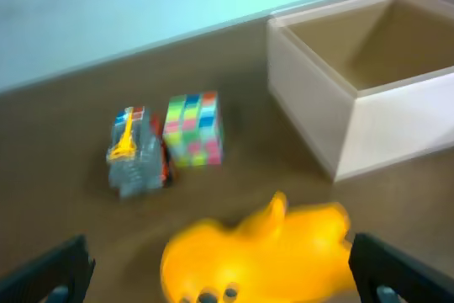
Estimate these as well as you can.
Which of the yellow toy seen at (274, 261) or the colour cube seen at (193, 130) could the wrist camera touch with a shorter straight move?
The yellow toy
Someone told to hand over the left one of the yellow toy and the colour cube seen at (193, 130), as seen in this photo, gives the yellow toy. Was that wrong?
Yes
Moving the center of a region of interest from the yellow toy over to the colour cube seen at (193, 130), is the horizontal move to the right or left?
Left
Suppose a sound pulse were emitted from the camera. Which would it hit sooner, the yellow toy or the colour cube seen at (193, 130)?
The yellow toy
